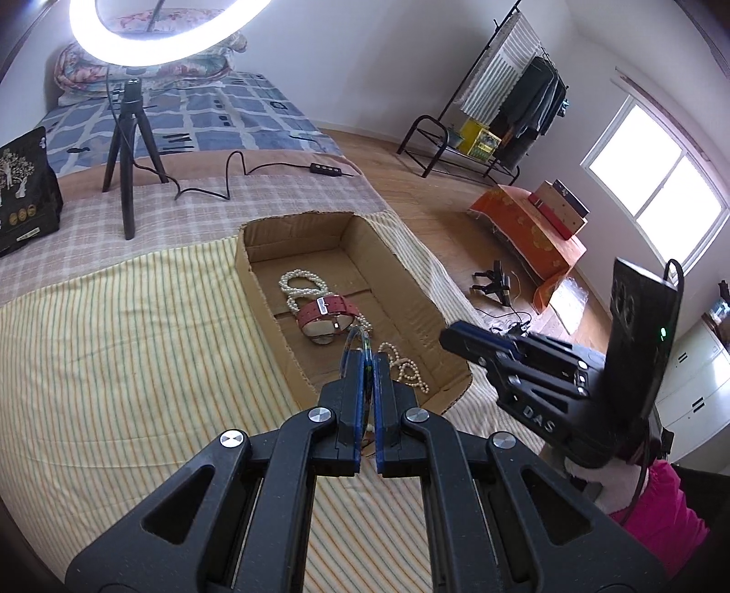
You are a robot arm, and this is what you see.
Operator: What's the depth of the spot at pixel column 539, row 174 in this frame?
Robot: 8.4ft.
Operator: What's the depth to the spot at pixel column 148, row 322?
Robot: 0.7ft.
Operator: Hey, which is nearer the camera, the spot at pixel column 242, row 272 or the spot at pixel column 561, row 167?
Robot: The spot at pixel column 242, row 272.
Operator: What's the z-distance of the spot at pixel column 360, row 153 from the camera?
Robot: 5.2ft.
